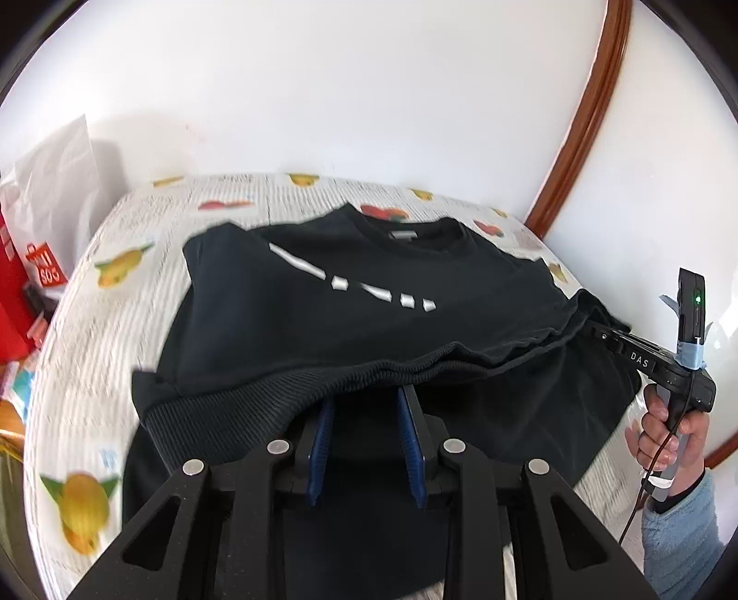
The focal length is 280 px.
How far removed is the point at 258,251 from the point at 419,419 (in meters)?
0.187

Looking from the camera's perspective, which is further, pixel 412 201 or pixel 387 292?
pixel 412 201

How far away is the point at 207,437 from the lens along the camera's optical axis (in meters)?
0.108

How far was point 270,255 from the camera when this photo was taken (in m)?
0.223

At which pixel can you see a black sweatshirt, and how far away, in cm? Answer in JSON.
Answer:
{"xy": [369, 286], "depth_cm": 27.0}

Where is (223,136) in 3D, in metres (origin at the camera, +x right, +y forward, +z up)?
(-0.232, 0.350, 0.301)

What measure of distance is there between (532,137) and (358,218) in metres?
0.568

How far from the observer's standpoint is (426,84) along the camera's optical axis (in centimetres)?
37.3

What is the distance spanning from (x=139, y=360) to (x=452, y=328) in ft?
0.908

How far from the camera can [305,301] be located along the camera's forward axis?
228mm

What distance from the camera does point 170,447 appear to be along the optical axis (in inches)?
3.91

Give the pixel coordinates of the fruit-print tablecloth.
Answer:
(116,286)

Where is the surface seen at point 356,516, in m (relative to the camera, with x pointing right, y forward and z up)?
(-0.005, 0.132, -0.110)

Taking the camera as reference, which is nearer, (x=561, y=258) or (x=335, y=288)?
(x=335, y=288)

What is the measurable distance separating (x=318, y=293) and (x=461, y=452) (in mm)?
190

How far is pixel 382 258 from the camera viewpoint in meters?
0.310

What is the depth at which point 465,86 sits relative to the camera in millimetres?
384

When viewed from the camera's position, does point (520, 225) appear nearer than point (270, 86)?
No

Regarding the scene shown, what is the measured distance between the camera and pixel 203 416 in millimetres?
114
